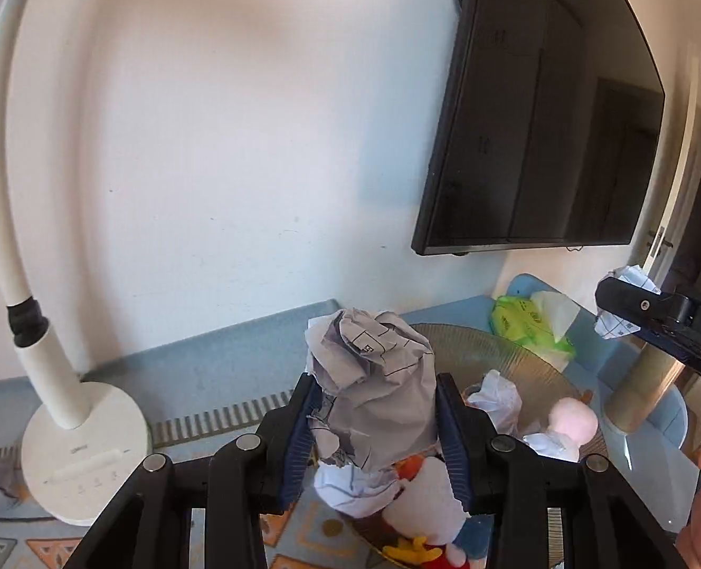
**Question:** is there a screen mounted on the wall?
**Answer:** Yes, there's a screen on the wall.

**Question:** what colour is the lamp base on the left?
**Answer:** white

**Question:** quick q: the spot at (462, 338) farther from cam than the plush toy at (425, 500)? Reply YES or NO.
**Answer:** YES

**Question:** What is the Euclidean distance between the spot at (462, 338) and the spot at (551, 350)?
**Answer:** 15.0 centimetres

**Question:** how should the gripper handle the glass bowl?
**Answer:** gently, keep it level, don't knock the rim

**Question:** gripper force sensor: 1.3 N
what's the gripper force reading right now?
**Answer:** The gripper force reads 1.3 N.

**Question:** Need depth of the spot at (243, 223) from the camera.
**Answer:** 29.8 centimetres

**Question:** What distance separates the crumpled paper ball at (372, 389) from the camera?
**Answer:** 9.7 centimetres

